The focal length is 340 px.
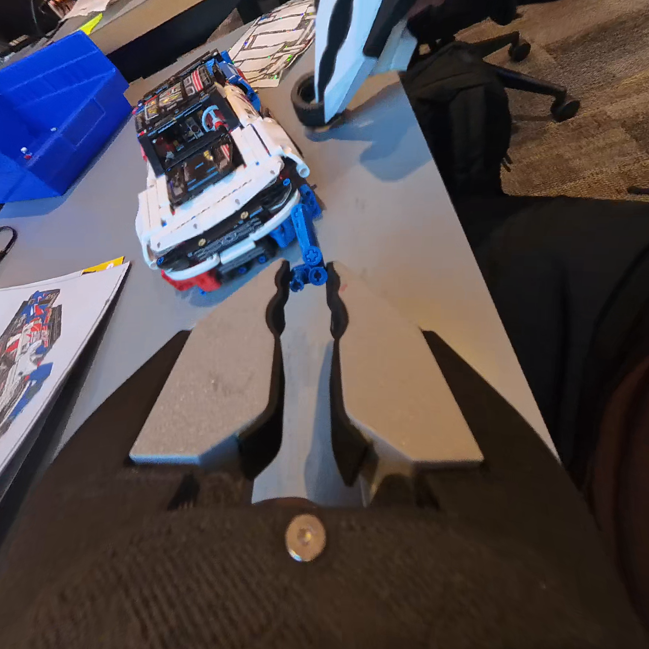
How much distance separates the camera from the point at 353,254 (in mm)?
214

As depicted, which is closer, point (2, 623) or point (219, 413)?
point (2, 623)

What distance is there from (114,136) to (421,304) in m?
0.522

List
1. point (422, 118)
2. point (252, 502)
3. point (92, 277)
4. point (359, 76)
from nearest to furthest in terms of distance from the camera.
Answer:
1. point (252, 502)
2. point (359, 76)
3. point (92, 277)
4. point (422, 118)

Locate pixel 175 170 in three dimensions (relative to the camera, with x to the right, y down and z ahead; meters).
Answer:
(-0.109, -0.114, 0.238)

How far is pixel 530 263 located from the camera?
27.0 cm

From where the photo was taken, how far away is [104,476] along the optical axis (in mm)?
62

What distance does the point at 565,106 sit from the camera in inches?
39.33

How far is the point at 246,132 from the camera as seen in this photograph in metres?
0.235

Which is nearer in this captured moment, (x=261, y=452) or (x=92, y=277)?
(x=261, y=452)

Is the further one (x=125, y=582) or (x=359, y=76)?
(x=359, y=76)

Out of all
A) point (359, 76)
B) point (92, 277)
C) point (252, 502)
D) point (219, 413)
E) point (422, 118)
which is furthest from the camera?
point (422, 118)

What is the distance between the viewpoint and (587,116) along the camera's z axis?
39.80 inches

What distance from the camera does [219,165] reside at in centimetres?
21.6

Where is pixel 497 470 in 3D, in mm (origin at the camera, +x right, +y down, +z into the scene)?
(31, 26, 66)

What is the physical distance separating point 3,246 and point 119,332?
31.4 cm

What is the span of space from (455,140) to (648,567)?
71.5cm

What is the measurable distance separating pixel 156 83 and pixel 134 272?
41.8 centimetres

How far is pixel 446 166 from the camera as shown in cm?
72.4

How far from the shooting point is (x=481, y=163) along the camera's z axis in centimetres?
72.5

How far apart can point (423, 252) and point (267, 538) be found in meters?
0.175

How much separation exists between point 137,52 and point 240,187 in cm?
55.5

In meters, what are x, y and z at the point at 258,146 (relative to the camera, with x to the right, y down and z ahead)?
(-0.045, -0.120, 0.220)
